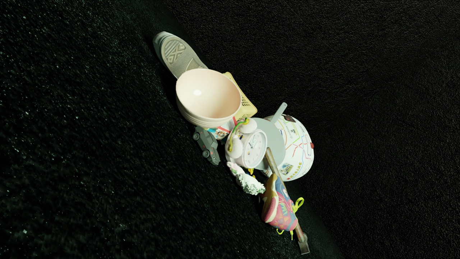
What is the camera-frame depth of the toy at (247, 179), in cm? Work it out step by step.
Opposite edges: (226, 163), (263, 192)
Real size parallel to the image plane ~ 11.3 cm
Apparent size = sqrt((263 - 226)**2 + (192 - 163)**2) = 47 px
Focal length ~ 330 px
Distance = focal length * real size / apparent size = 330 * 11.3 / 47 = 79.3 cm
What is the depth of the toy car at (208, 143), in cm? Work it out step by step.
Opposite edges: (197, 126), (218, 164)
Real size parallel to the image plane ~ 9.1 cm
Apparent size = sqrt((218 - 197)**2 + (164 - 126)**2) = 43 px
Distance = focal length * real size / apparent size = 330 * 9.1 / 43 = 69.8 cm
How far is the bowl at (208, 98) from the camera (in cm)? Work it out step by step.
Opposite edges: (176, 97), (241, 97)
Real size parallel to the image plane ~ 14.7 cm
Apparent size = 241 - 176 = 65 px
Distance = focal length * real size / apparent size = 330 * 14.7 / 65 = 74.6 cm
